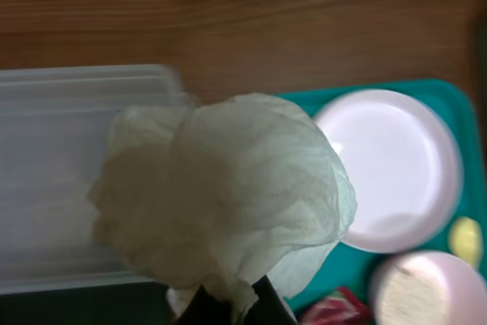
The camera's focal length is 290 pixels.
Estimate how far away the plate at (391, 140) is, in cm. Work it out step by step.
Real span ≈ 18.7 cm
Edge pixels: (376, 89), (413, 247)
Apparent span = √((413 - 376)² + (247 - 89)²) = 162 px
Distance = focal length · real span / apparent span = 290 · 18.7 / 162 = 33.5 cm
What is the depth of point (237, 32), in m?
0.36
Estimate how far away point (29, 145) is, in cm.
34.6
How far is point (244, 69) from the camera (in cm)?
36.1
